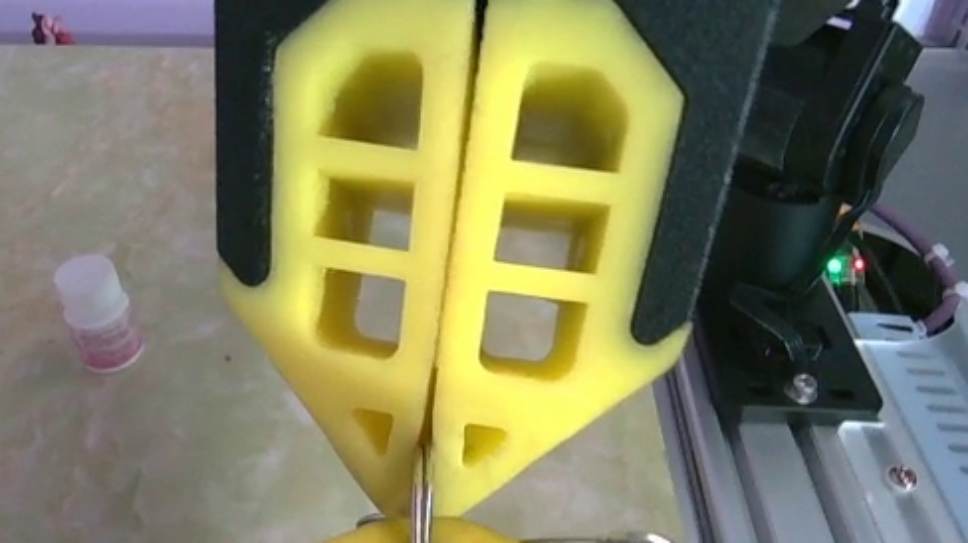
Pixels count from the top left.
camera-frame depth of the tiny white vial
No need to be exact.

34 cm

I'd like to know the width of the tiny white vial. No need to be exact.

3 cm

